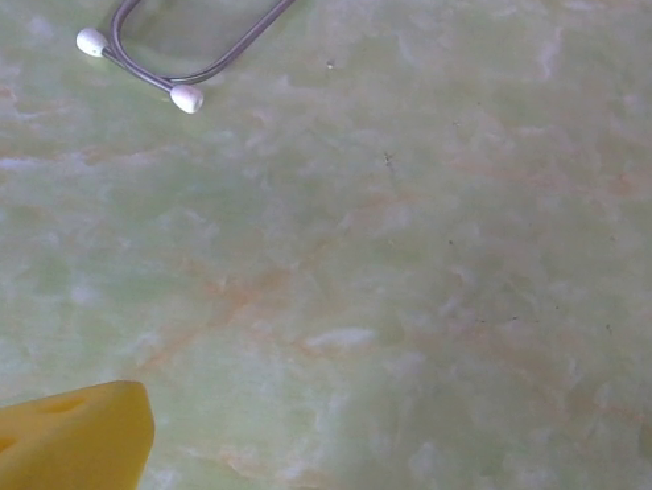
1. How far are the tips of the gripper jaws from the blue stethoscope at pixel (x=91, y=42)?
approx. 9.1 inches
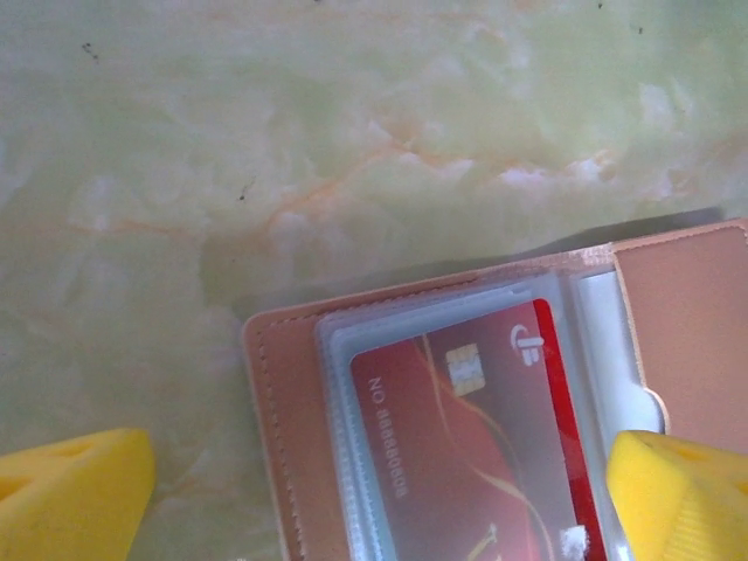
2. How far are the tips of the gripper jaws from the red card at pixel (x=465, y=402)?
approx. 0.9 inches
